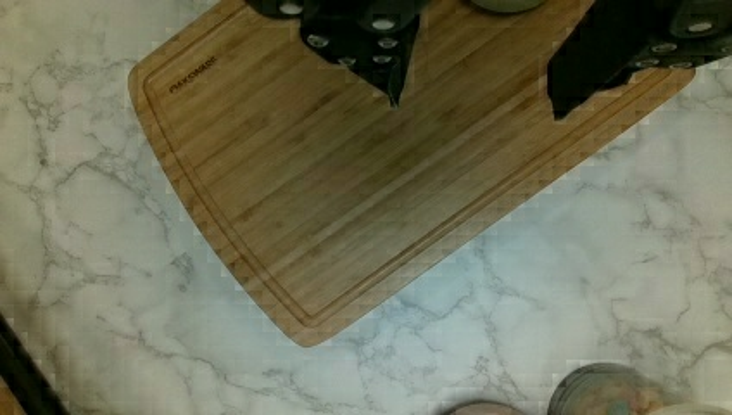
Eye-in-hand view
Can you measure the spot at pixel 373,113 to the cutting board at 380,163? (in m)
0.043 m.
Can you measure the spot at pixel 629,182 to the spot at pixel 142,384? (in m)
0.450 m.
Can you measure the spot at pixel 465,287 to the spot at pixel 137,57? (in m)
0.358 m.
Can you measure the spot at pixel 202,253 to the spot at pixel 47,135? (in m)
0.185 m.
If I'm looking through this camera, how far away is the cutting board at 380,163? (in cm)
44.9 cm.
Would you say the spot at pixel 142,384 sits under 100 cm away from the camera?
Yes.
